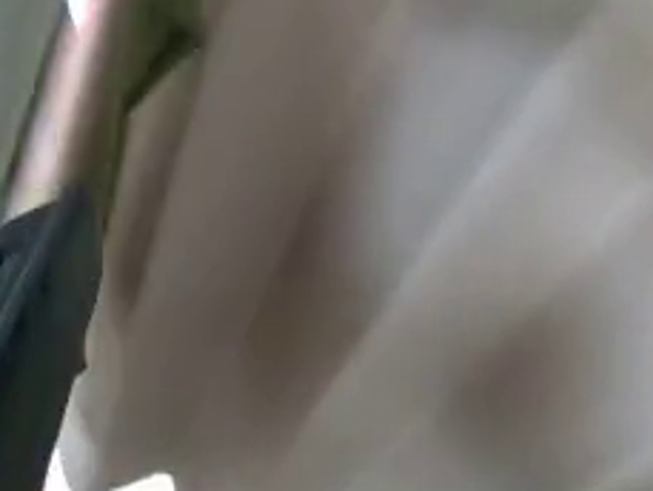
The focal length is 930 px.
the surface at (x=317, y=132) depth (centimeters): 51.2
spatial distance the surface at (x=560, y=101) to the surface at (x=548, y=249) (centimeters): 10.7
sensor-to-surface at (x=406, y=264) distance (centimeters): 56.7
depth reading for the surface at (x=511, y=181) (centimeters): 48.9
